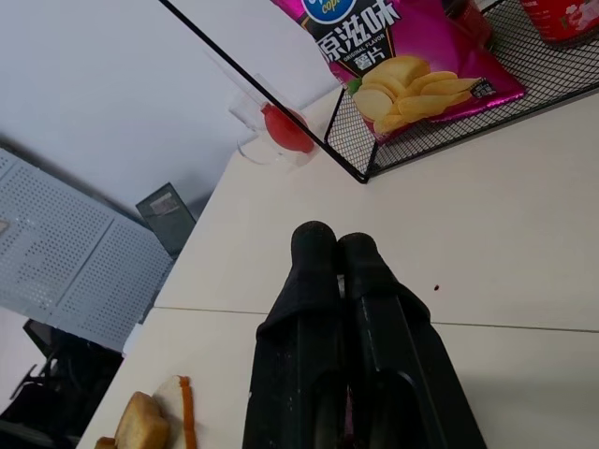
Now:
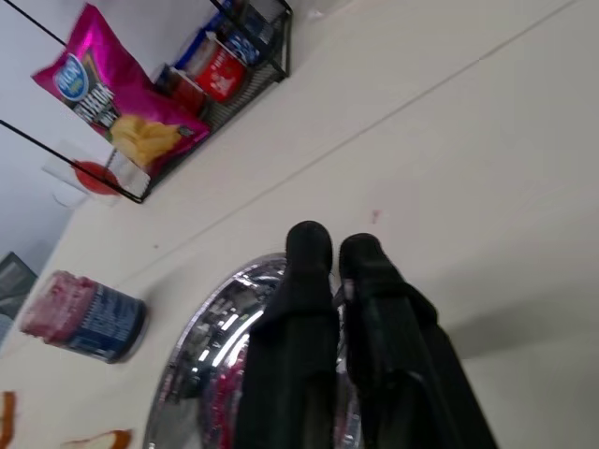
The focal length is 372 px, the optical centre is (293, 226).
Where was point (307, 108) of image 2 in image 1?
out of view
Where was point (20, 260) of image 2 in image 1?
[176, 193]
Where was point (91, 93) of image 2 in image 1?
[359, 14]
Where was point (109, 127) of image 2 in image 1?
[362, 71]
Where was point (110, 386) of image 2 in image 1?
out of view
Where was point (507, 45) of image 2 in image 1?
out of view
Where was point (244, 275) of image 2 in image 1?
out of view
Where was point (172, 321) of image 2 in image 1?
out of view
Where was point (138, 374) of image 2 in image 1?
out of view
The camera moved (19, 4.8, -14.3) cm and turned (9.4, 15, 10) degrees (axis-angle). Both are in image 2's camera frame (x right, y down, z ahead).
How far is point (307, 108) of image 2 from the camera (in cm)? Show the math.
Match in image 1: out of view, so can't triangulate
Depth ≈ 32.4 cm
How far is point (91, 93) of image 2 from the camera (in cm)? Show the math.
Match in image 1: (359, 14)
Lens distortion: small
With the camera's turn undone = (359, 14) rotated by (-9.4, -15, -10) degrees = (230, 89)
Parallax in x = 230 − 91 = 139 px
Pixels from centre = 230 − 293 = -63 px
Depth = (focal length × move right − pixels from centre × move ahead) / parallax = (372 × 19 − (-63) × (-14.3)) / 139 = (7068 − 900.9) / 139 = 6167.1 / 139 = 44.4 cm
